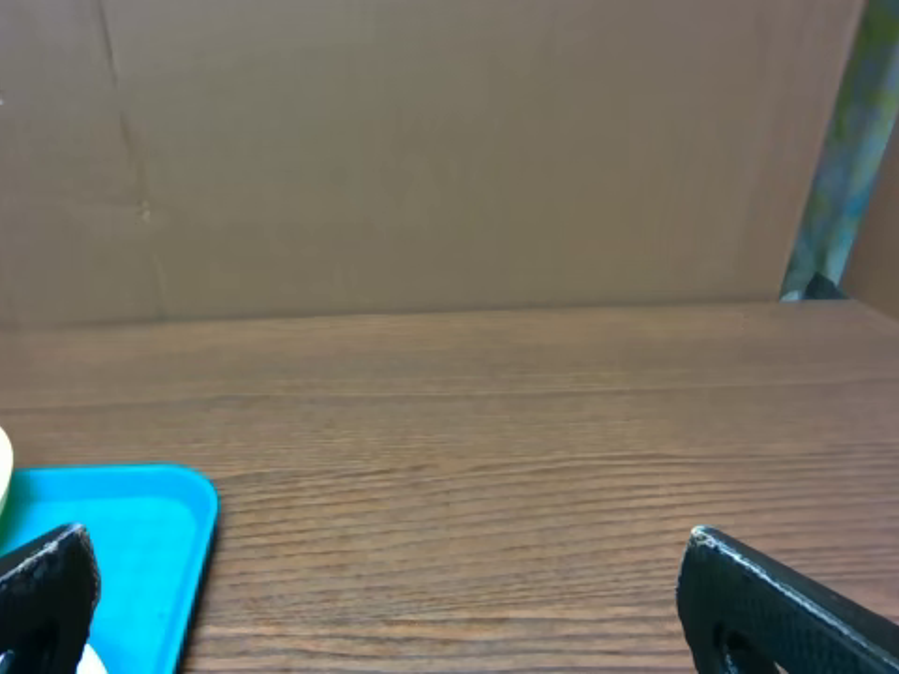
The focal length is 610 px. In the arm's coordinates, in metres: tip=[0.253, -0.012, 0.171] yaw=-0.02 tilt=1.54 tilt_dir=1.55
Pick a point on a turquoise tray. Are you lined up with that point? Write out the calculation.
Turquoise tray: pixel (147, 506)
Where the gripper would land if lowered straight down: below the picture
Offset right in the picture ≈ -0.147 m
Offset up in the picture ≈ 0.210 m
Picture right, in the arm's axes = (cos(yaw), sin(yaw)) = (cos(-0.02), sin(-0.02)) = (1.000, -0.020)
Picture up, in the arm's axes = (-sin(yaw), cos(yaw)) = (0.020, 1.000)
Move = offset right × picture right + offset up × picture up = -0.147 × (1.000, -0.020) + 0.210 × (0.020, 1.000) = (-0.143, 0.213) m
Target = tip + move = (0.253, -0.012) + (-0.143, 0.213) = (0.110, 0.201) m
Length of the move = √((-0.143)² + 0.213²) = 0.257 m
Lined up (within 0.02 m)? 0.257 ≥ 0.02, so no
